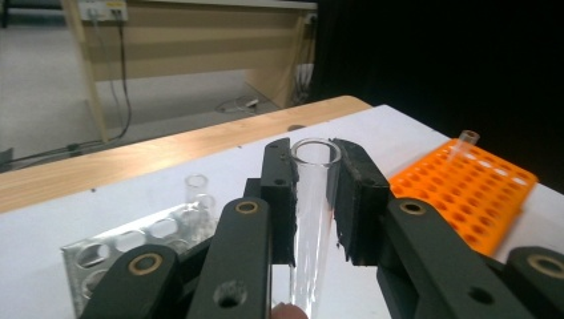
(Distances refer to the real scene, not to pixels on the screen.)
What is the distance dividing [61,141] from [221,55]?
0.949m

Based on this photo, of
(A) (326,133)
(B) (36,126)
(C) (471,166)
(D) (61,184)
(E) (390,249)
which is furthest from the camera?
(B) (36,126)

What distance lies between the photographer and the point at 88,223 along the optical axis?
0.962 feet

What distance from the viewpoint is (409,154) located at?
1.644 ft

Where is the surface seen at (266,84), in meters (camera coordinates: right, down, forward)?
(-0.112, -0.555, 2.132)

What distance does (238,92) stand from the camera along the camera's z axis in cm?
223.0

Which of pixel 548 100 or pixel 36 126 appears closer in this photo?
pixel 548 100

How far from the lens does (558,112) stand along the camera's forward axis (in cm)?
83.5

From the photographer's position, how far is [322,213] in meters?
0.097

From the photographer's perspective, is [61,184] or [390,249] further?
[61,184]

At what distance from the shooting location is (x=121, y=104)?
4.992 ft

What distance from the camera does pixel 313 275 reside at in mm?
108

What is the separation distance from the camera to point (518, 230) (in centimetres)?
38.5

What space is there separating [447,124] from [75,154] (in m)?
1.695

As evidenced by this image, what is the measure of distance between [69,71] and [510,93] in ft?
8.847

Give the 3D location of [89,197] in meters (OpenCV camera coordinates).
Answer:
(-0.216, 0.043, 0.322)

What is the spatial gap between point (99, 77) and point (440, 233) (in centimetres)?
158.9

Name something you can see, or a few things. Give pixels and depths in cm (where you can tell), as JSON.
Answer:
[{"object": "single tube", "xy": [466, 141], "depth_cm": 34.1}, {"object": "clear glass test tube", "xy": [314, 200]}, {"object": "metal rack", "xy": [132, 242]}]
